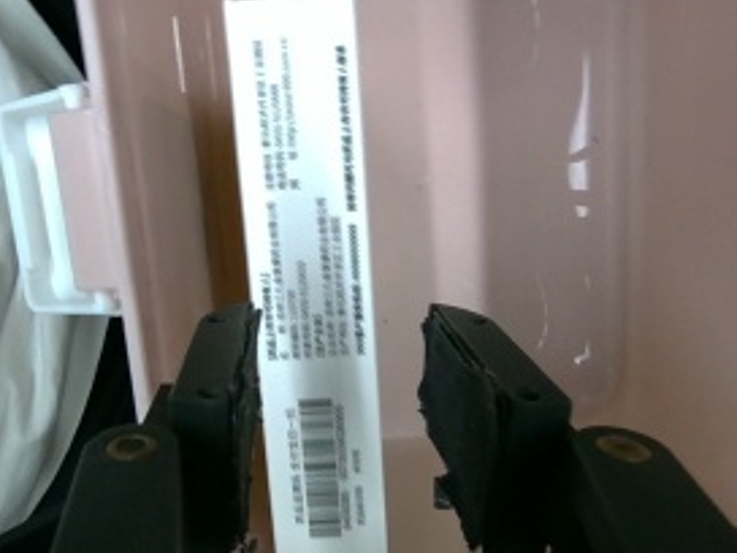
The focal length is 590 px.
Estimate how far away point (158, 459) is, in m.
0.069
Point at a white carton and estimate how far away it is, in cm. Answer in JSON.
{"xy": [304, 261], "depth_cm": 13.4}
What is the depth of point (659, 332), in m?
0.212
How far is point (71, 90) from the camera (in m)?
0.102
